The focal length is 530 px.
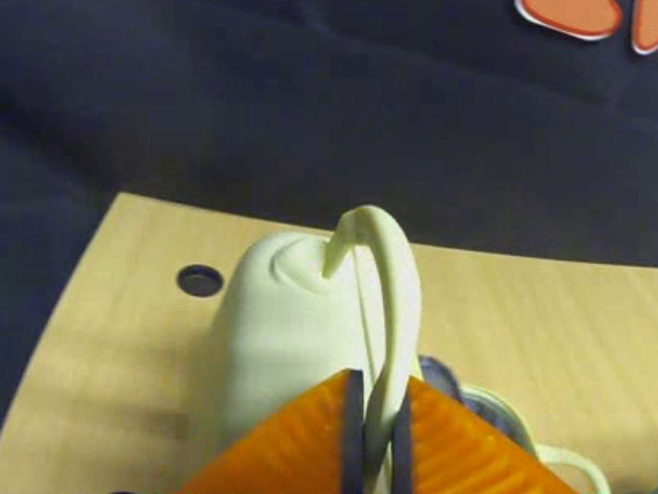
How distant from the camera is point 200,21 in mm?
388

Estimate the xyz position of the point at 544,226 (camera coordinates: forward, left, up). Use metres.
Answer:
(0.615, -0.273, 0.023)

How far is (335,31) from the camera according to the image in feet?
1.310

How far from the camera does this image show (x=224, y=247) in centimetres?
57.5

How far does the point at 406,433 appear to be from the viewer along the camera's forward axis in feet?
0.388

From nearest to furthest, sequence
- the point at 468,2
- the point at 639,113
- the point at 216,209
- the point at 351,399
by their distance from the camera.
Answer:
1. the point at 351,399
2. the point at 468,2
3. the point at 639,113
4. the point at 216,209

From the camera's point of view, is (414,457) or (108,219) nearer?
(414,457)

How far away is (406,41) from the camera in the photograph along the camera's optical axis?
407mm

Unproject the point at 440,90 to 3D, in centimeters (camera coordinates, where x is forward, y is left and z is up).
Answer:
(45.2, -10.4, 16.5)

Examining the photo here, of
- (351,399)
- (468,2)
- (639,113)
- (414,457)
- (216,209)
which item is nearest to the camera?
(414,457)

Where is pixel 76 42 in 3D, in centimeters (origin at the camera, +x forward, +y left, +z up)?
(39.9, 24.0, 20.0)

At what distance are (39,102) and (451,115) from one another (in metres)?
0.428

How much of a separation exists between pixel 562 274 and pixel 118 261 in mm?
578

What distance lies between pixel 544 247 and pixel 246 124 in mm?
428

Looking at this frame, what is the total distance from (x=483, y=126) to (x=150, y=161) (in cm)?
35.6

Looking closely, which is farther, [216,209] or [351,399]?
[216,209]

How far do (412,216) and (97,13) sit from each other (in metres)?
0.418

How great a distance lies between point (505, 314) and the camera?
1.966ft

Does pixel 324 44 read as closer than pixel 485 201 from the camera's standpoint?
Yes

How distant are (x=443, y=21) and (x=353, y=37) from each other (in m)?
0.080

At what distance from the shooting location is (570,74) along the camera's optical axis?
0.433 metres

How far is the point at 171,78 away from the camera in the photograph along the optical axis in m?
0.437

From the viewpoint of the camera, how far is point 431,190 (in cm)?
56.0
